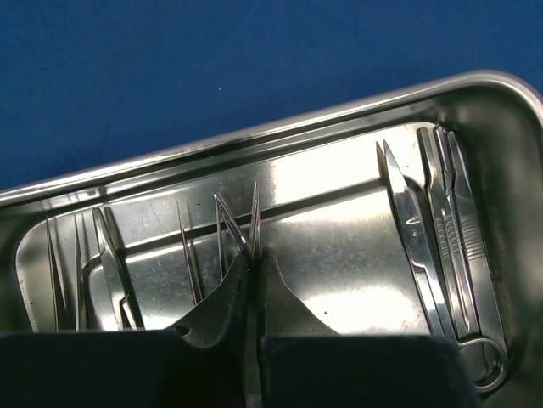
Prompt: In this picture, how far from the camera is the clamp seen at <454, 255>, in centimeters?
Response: 16.5cm

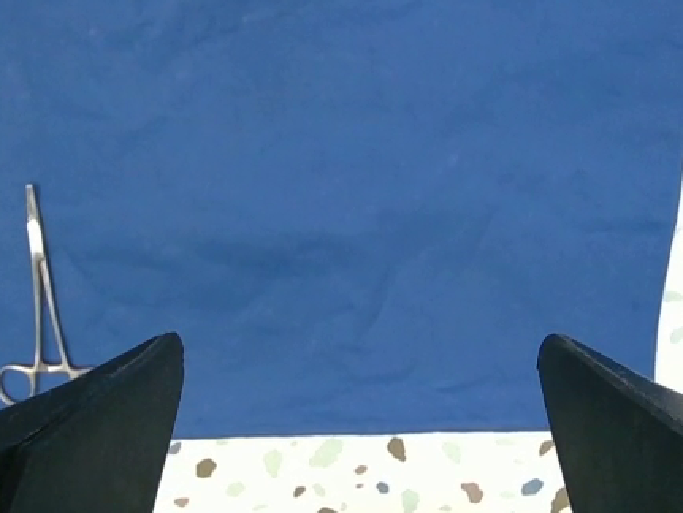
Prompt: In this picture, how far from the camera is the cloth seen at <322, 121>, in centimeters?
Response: 34.9cm

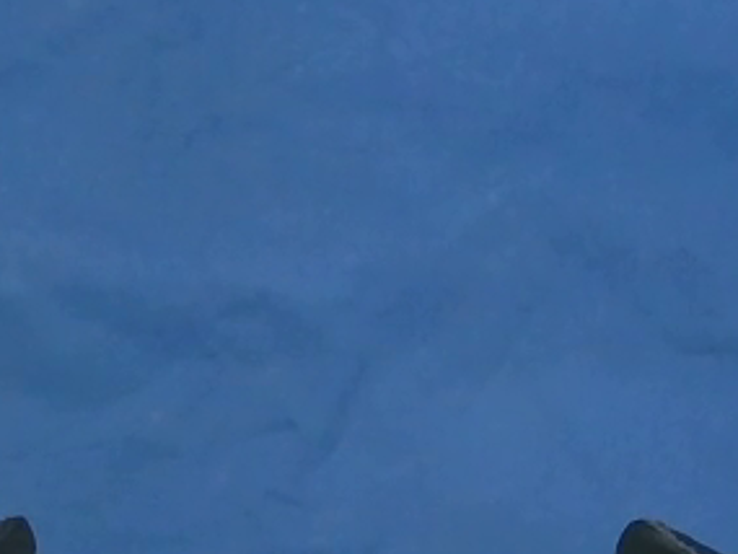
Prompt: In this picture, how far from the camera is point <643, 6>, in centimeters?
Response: 37.3cm

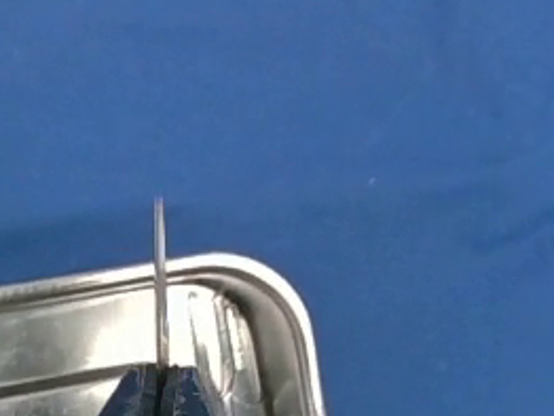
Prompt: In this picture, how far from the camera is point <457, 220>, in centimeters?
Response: 30.5cm

